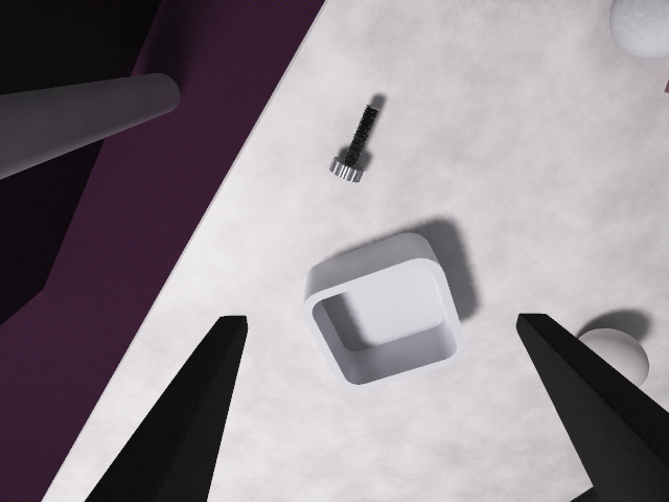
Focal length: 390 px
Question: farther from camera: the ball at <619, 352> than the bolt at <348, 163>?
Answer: Yes

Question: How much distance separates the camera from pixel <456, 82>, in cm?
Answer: I'd estimate 27.1 cm.

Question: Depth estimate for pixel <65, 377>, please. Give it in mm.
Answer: Around 1382 mm.

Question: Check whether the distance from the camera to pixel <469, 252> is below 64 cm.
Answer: Yes

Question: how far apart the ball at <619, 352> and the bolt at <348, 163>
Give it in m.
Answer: ~0.276 m

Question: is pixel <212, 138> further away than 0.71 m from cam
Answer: Yes

